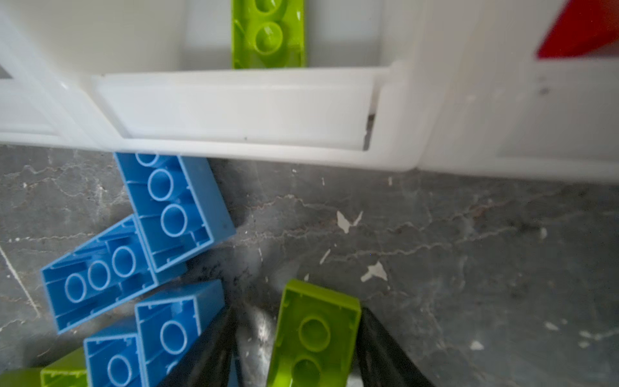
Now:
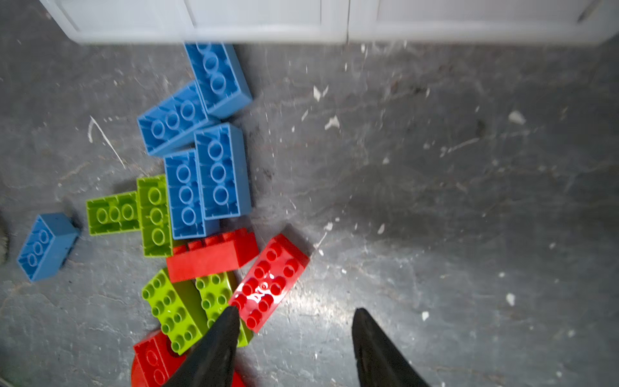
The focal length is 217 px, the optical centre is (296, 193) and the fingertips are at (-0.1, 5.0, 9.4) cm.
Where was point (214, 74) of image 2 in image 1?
[167, 202]
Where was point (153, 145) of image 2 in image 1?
[67, 316]
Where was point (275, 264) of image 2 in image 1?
out of view
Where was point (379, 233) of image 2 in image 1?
out of view
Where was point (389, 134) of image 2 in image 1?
[479, 299]
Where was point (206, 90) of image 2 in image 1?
[153, 232]
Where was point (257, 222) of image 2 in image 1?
out of view
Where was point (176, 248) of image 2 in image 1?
out of view
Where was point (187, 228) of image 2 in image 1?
out of view
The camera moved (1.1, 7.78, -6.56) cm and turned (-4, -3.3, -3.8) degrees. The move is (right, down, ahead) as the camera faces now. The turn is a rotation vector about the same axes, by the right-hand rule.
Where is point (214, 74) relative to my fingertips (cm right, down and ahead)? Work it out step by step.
In image 1: (167, 202)
Lens distortion: small
Corrected for the turn = (167, 202) rotated by (4, 3.3, 3.8) degrees = (183, 179)
Parallax in y = 179 - 74 = 105 px
Pixels from centre = 179 - 193 = -14 px
Depth = (focal length × move down - pixels from centre × move ahead) / parallax = (217 × 7.78 - (-14) × (-6.56)) / 105 = (1688.26 - 91.84) / 105 = 1596.42 / 105 = 15.2 cm
Right of the camera ≈ -5.7 cm
Down from the camera ≈ -7.8 cm
From the fingertips = (right, down, depth) - fingertips = (-5.7, -7.8, 15.2) - (-0.1, 5.0, 9.4) = (-5.6, -12.8, 5.8) cm
If I closed now, would that point be between the fingertips? no
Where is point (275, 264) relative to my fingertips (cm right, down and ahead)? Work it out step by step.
In image 1: out of view, so can't triangulate
Depth by eye ≈ 15.7 cm
Right of the camera ≈ -1.5 cm
Down from the camera ≈ 4.8 cm
From the fingertips = (right, down, depth) - fingertips = (-1.5, 4.8, 15.7) - (-0.1, 5.0, 9.4) = (-1.4, -0.2, 6.3) cm
If I closed now, would that point be between the fingertips? no
